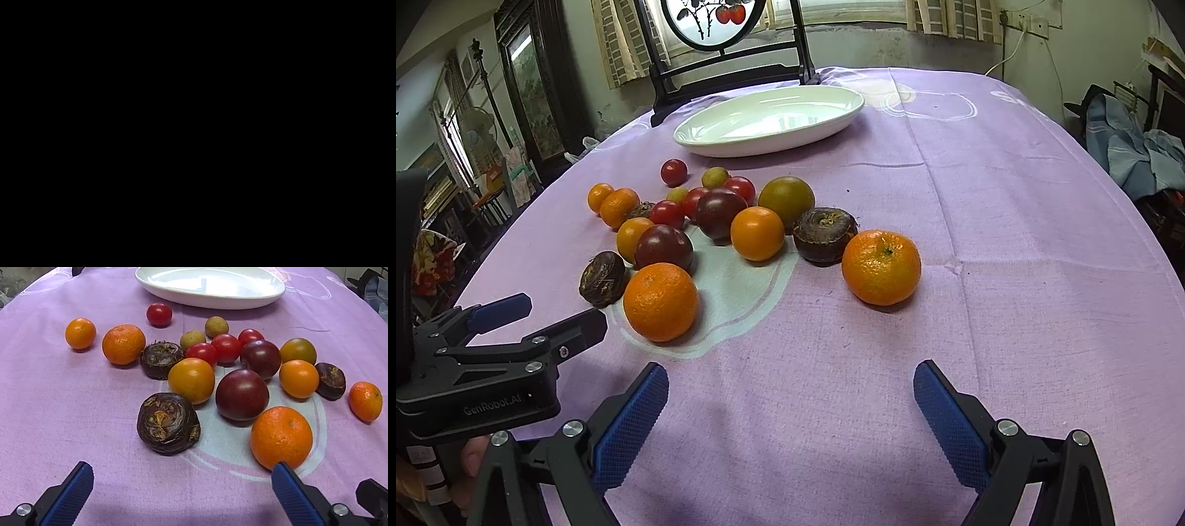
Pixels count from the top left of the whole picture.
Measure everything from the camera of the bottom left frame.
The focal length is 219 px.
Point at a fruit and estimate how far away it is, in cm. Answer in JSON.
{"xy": [242, 395], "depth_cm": 14.9}
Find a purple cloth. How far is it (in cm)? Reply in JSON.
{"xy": [8, 418], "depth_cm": 16.7}
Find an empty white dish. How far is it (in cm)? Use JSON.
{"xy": [210, 283], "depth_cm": 34.8}
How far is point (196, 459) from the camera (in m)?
0.150
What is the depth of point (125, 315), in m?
0.277
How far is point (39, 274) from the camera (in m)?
0.969
